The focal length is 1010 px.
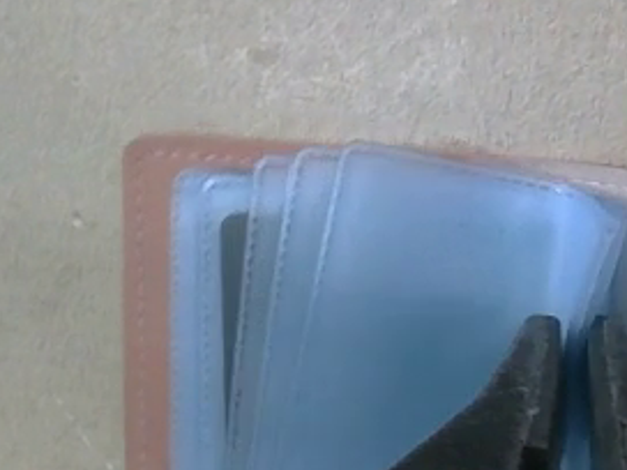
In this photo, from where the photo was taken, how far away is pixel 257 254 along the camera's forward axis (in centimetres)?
17.3

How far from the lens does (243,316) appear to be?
0.175m

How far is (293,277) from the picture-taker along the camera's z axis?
0.554 ft

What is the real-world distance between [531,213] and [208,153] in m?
0.057

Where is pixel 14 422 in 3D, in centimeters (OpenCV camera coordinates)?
(-5.3, 3.5, 20.5)

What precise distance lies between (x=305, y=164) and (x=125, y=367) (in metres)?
0.052

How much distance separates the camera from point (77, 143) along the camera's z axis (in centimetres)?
18.8

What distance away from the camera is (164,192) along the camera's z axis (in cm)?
18.2

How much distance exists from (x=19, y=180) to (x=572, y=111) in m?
0.100

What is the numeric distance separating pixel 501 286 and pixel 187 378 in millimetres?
61

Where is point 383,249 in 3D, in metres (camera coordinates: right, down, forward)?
(0.011, 0.002, 0.161)

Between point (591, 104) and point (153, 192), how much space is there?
7.7cm

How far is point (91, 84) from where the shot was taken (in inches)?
7.28

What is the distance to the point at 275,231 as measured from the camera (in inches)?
6.70

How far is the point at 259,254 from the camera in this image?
17.2 cm

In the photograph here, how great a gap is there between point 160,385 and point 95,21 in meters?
0.063

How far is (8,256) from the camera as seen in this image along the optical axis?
0.198 m

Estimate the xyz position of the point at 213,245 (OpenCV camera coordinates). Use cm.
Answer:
(-1.6, 0.2, 17.7)
